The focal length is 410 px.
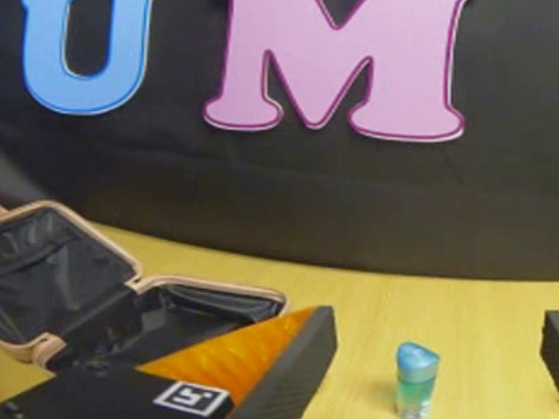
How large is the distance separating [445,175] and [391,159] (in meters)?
0.081

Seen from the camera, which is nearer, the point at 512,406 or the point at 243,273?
the point at 512,406

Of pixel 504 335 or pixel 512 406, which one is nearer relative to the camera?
pixel 512 406

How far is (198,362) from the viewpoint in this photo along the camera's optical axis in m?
0.112

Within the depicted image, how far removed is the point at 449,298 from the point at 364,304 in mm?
134

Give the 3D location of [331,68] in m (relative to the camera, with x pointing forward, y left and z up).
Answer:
(0.515, -0.060, 0.210)

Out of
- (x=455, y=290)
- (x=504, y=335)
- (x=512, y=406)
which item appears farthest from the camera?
(x=455, y=290)

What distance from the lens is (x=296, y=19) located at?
49.8cm

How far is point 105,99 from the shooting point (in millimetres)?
673

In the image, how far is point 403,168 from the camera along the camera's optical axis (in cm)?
55.2

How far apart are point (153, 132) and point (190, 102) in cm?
10.4

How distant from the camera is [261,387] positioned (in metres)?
0.097

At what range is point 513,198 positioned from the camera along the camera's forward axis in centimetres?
51.8

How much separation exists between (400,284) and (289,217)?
8.66 inches

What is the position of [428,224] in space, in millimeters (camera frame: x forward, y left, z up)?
(584, -219, -26)

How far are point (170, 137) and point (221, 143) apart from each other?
4.19 inches

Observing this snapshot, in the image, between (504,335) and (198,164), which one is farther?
(198,164)

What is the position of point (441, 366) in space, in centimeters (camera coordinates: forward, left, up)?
(44.3, -18.0, -22.5)

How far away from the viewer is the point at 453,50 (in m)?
0.450

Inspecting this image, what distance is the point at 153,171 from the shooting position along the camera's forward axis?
720 millimetres

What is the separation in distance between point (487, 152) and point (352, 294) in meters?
0.327

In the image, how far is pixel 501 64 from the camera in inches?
17.16

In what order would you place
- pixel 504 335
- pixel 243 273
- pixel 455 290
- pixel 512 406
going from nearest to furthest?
pixel 512 406, pixel 504 335, pixel 455 290, pixel 243 273
